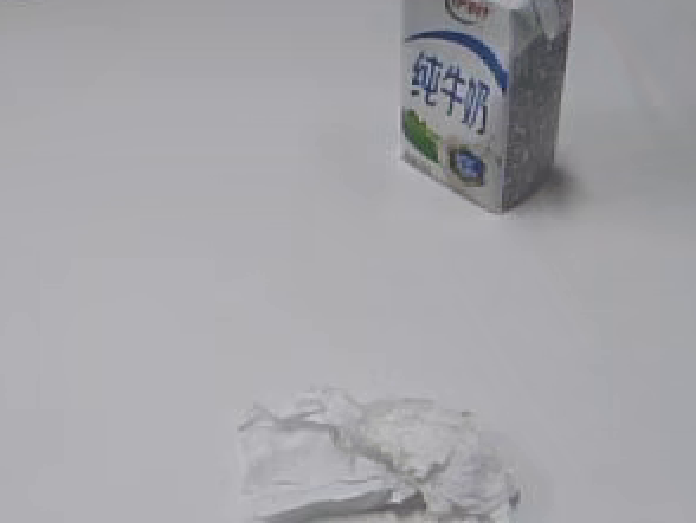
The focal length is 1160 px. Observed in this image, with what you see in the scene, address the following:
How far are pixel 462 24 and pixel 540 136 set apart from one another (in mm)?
66

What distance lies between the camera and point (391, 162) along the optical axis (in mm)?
561

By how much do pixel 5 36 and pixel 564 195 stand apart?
340 millimetres

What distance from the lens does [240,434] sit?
44.2cm

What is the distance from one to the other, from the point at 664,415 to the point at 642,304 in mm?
59

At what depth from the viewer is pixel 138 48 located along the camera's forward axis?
25.76 inches

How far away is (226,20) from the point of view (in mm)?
669

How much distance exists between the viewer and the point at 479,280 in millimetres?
497

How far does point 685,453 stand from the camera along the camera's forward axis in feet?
1.391

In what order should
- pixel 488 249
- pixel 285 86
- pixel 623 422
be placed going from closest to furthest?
pixel 623 422, pixel 488 249, pixel 285 86

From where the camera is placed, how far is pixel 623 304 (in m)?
0.482

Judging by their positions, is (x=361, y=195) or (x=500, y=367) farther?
(x=361, y=195)

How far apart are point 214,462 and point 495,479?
10.5cm

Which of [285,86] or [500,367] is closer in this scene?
[500,367]

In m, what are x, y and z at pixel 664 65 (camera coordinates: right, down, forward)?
(0.159, -0.099, 0.607)

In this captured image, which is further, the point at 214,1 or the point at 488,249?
the point at 214,1

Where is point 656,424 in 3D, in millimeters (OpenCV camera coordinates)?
(114, 61, 434)

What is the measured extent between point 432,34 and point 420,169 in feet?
0.240

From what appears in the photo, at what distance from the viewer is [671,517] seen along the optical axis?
404 mm

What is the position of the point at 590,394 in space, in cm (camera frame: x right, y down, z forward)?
(9.2, 5.1, 44.7)

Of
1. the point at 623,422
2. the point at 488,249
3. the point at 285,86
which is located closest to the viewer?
the point at 623,422

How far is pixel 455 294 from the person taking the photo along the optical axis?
49.2 cm
